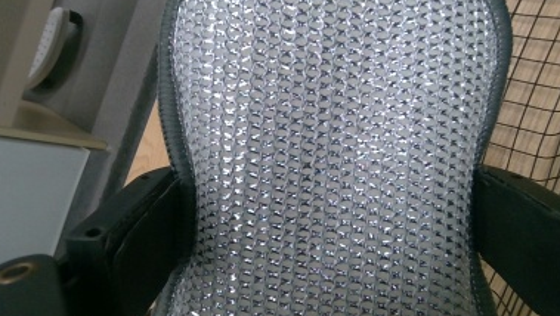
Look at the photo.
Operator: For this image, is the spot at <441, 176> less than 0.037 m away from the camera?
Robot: no
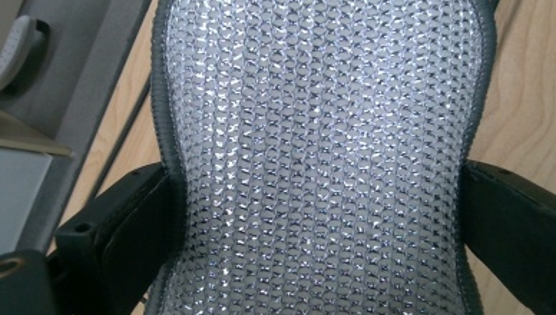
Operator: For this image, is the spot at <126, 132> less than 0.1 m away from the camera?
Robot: no
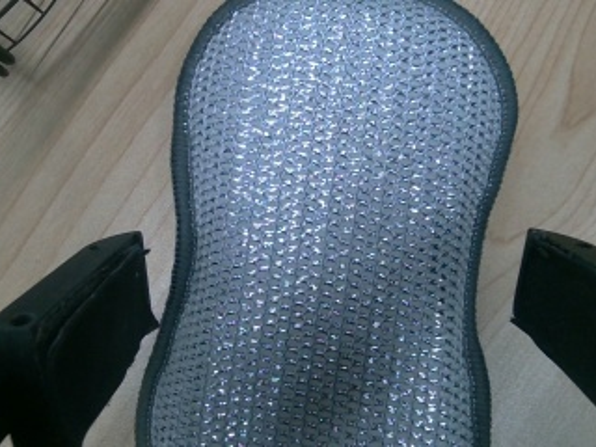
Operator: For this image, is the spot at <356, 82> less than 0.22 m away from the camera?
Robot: yes
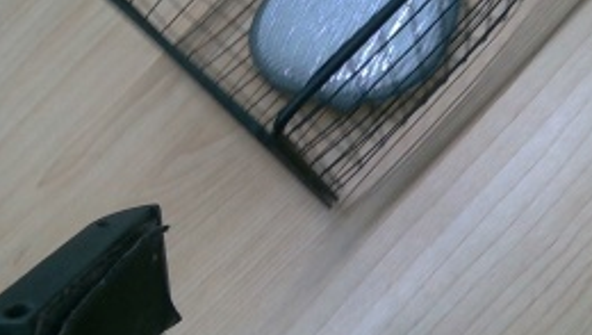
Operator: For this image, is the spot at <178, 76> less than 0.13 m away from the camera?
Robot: no
